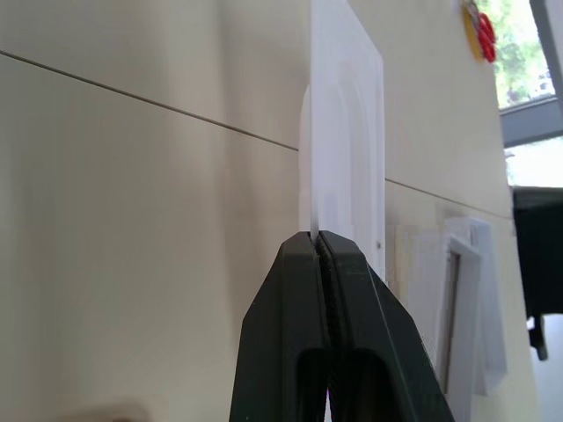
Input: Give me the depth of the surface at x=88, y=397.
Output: 103 mm
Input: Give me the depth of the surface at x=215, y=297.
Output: 140 mm
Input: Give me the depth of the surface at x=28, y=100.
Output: 100 mm
